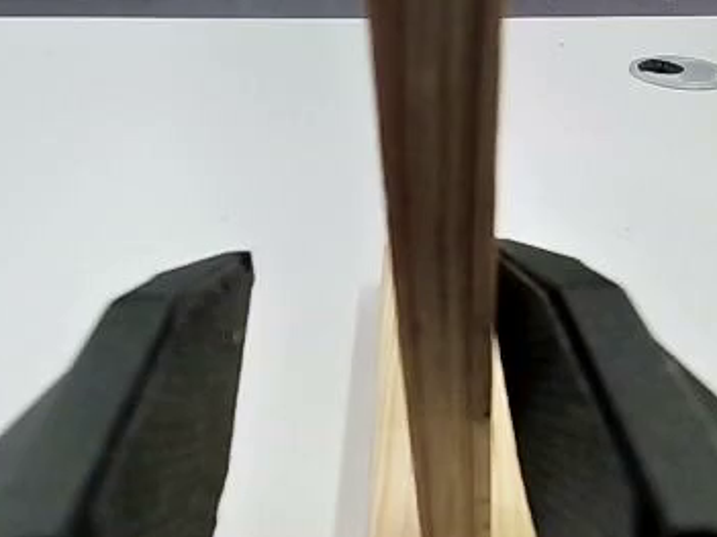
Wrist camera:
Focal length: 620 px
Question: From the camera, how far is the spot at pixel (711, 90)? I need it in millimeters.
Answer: 406 mm

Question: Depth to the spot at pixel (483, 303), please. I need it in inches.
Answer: 3.0 in

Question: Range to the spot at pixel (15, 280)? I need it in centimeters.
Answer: 24.1 cm

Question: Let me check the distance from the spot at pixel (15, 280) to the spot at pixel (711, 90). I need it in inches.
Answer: 16.4 in

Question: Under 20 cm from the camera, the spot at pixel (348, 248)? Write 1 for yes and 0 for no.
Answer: 0

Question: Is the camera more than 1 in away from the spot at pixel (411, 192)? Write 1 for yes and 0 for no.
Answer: 1

